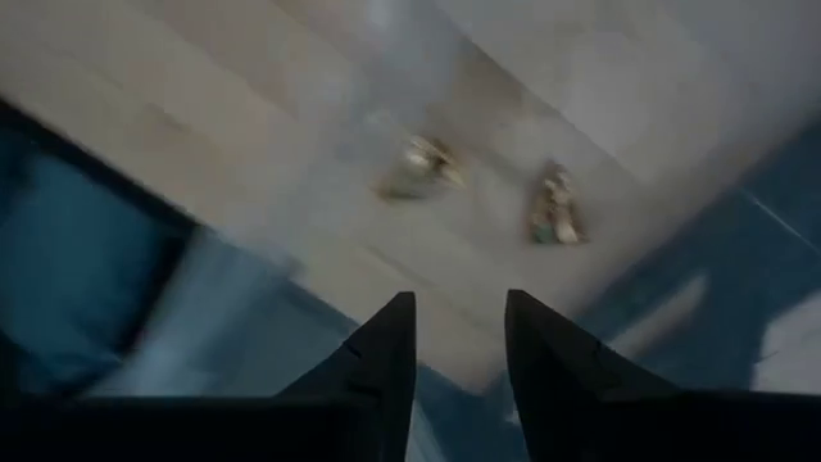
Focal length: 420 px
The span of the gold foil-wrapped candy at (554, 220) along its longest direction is 4 cm.
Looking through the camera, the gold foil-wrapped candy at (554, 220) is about 23 cm away.
